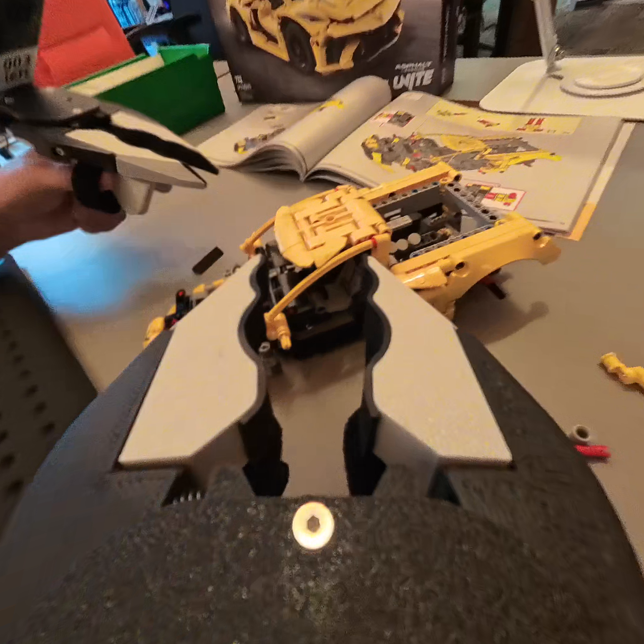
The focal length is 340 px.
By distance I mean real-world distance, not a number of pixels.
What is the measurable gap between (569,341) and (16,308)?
16.74 inches

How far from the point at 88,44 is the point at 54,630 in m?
1.248

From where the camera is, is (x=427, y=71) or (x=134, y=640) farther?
(x=427, y=71)

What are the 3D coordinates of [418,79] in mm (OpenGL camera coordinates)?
(131, 334, -432)

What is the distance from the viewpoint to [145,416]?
0.072 meters

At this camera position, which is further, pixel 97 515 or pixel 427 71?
pixel 427 71

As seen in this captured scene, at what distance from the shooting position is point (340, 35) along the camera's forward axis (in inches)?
17.29

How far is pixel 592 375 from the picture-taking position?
17.9 cm

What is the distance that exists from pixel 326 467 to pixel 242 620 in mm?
142

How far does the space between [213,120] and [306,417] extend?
0.611 metres

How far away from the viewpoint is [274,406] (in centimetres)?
20.8

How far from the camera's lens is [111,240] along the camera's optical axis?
15.12 inches

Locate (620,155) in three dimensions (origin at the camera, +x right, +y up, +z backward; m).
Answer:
(0.259, 0.146, -0.283)

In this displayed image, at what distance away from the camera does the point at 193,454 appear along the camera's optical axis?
0.213 ft

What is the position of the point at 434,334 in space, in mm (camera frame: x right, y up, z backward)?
(30, -3, -92)

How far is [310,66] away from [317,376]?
515 millimetres

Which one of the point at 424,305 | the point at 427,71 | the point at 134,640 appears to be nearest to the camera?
the point at 134,640

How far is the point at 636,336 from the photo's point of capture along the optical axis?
0.613ft

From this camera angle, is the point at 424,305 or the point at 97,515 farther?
the point at 424,305

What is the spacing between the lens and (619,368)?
0.173 meters

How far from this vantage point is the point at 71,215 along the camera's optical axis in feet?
1.019

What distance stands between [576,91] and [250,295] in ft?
1.526

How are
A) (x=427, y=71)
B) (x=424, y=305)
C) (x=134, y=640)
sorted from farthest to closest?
(x=427, y=71) → (x=424, y=305) → (x=134, y=640)
